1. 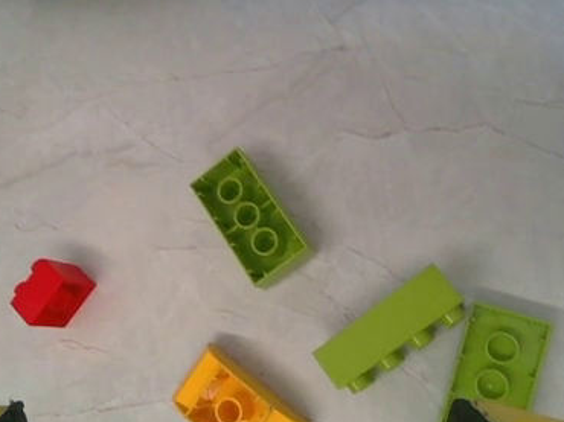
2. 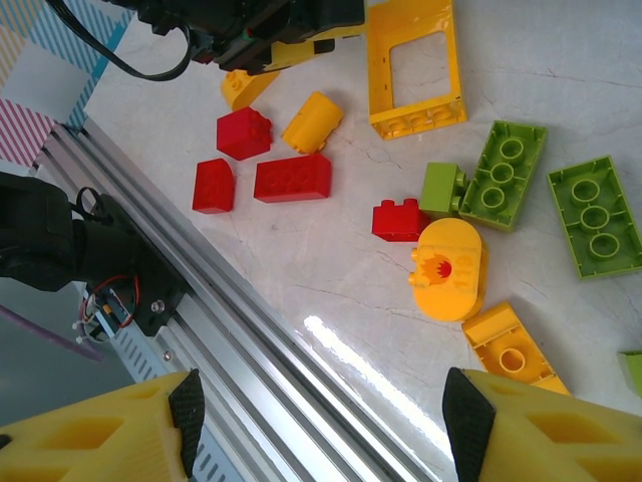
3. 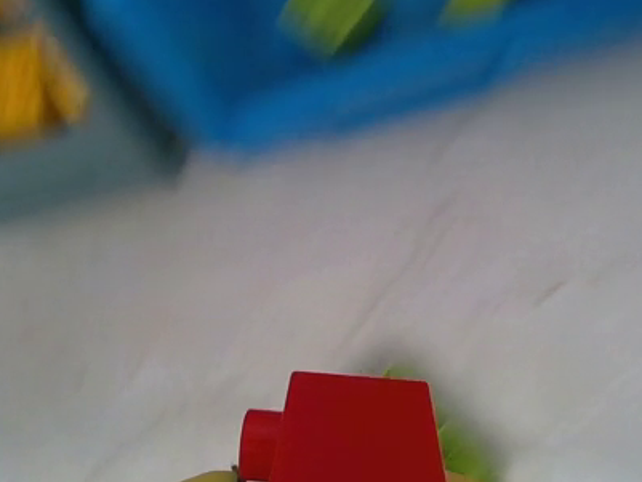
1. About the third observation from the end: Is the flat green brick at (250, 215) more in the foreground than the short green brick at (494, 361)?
no
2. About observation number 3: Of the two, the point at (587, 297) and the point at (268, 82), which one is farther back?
the point at (268, 82)
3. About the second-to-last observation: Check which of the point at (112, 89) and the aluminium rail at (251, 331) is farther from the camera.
the point at (112, 89)
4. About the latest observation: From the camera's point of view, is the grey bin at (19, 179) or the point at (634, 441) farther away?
the grey bin at (19, 179)
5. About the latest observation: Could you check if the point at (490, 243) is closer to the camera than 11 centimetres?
no
